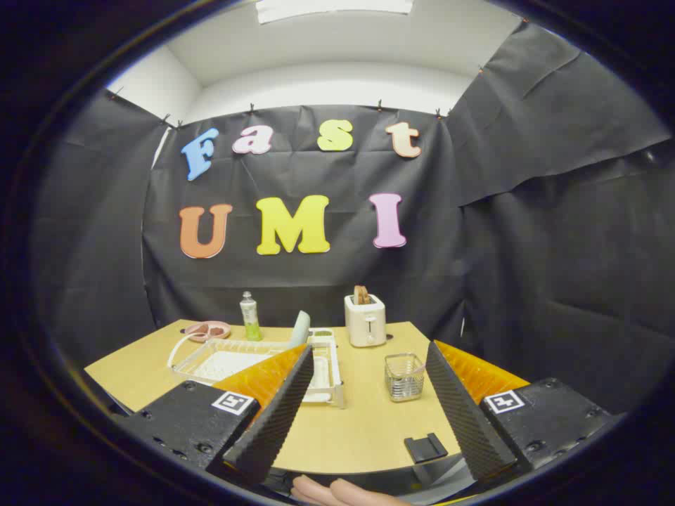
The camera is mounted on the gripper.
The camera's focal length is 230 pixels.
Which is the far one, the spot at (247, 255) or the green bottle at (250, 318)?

spot at (247, 255)

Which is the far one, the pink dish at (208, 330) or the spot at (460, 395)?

pink dish at (208, 330)

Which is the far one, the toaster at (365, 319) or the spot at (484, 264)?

spot at (484, 264)

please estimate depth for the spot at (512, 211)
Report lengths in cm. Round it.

67

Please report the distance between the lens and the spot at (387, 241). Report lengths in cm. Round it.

108

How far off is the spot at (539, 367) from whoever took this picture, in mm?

434

